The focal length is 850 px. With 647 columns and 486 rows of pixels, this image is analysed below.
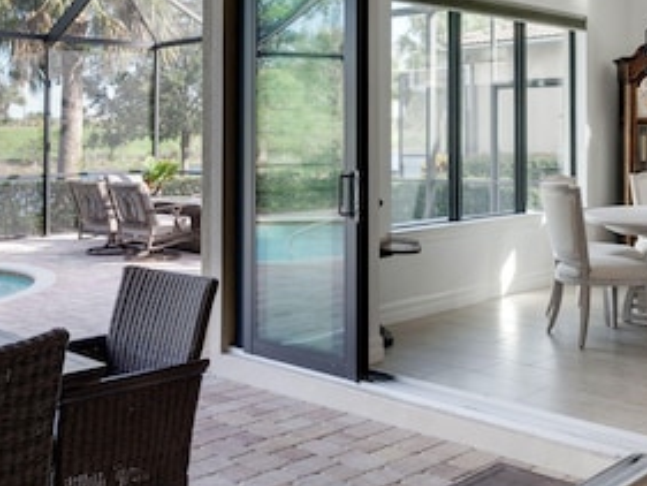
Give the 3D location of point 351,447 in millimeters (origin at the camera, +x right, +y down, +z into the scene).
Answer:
(129, 890, 3833)

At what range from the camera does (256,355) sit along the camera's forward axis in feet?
16.1

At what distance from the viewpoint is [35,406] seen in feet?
6.97

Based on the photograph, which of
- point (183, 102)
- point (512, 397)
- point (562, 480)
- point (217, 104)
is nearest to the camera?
point (562, 480)

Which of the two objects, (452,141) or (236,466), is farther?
(452,141)

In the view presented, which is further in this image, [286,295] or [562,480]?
[286,295]

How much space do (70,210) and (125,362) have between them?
30.0 ft

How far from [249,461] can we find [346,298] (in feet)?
3.45

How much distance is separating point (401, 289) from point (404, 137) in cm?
120

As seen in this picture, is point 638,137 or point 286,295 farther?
point 638,137

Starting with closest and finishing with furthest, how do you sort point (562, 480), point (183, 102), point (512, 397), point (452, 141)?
point (562, 480) < point (512, 397) < point (452, 141) < point (183, 102)

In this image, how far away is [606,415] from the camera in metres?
3.86

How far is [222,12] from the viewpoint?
16.0 ft

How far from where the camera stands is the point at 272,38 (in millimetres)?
4716

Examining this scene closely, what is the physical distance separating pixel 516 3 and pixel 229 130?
9.43 ft

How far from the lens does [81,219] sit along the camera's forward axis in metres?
11.2

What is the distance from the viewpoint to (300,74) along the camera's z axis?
4595mm

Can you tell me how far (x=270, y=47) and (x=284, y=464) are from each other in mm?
2284

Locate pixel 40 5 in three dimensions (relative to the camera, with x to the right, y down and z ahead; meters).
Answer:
(-3.92, -3.30, 11.79)

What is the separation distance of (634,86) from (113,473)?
244 inches

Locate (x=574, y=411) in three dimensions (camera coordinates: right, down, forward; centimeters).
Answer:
(117, 77, 395)

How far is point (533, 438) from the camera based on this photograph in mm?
3654

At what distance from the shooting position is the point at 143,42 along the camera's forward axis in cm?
1202
